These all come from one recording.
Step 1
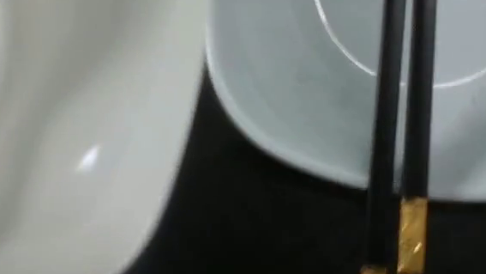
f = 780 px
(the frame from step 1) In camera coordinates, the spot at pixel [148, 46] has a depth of 9 inches.
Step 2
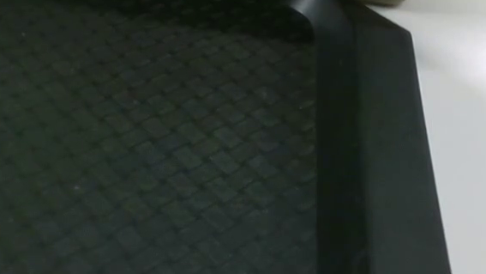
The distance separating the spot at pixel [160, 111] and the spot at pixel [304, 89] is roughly 3 inches.
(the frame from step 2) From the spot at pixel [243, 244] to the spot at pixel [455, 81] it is 6 inches.
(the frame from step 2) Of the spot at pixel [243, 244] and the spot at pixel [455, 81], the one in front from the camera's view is the spot at pixel [243, 244].
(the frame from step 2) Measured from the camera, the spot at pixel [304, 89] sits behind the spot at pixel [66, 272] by 3 inches.
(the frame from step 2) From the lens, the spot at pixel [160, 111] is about 13 inches away.
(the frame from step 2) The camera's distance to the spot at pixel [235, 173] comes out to 12 inches.
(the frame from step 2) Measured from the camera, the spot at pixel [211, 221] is 11 inches away.
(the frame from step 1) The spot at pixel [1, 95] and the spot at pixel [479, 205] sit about 6 inches from each other.
